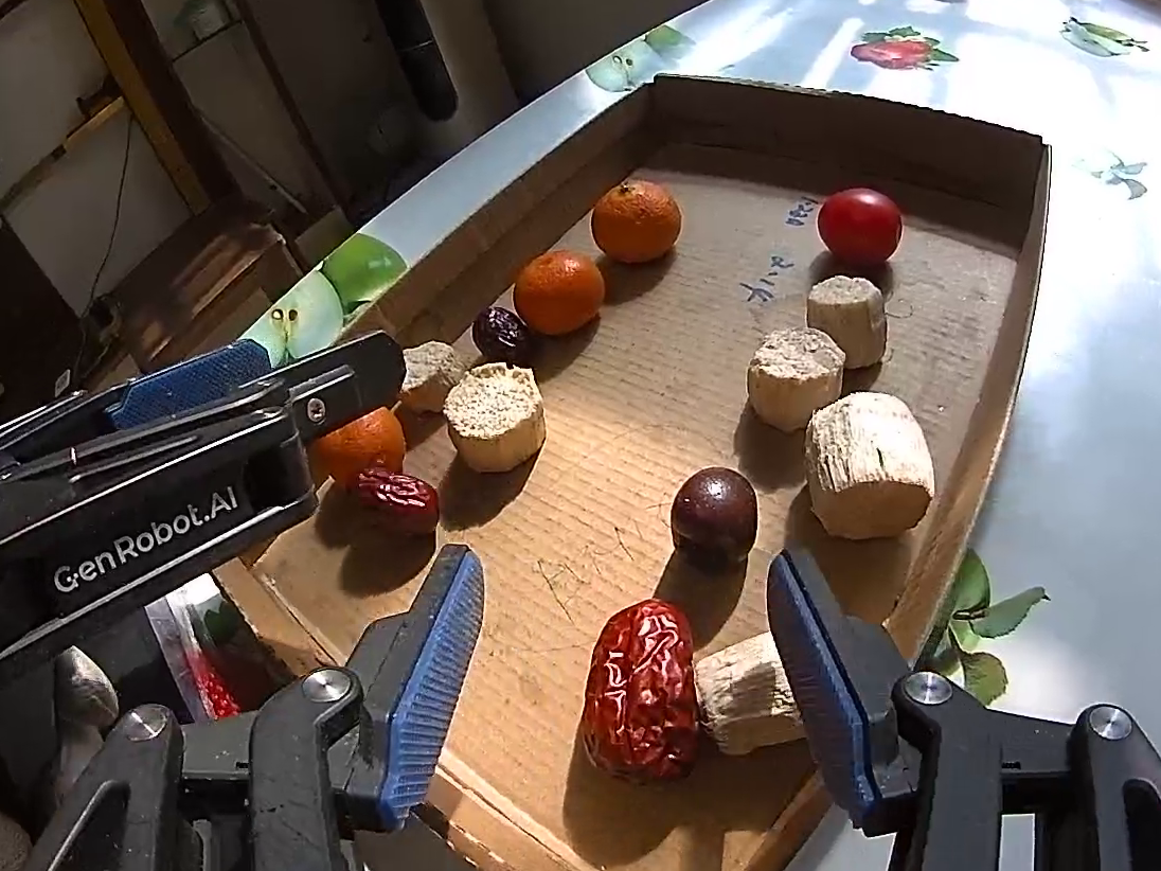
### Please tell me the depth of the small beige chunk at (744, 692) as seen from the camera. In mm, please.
Around 123 millimetres.

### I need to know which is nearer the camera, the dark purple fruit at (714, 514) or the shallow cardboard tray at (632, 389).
Pretty sure it's the dark purple fruit.

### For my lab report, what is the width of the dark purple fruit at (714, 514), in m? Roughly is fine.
Probably around 0.02 metres.

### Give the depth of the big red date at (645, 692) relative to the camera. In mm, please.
128 millimetres or so.

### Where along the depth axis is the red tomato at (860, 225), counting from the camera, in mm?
Depth: 218 millimetres.

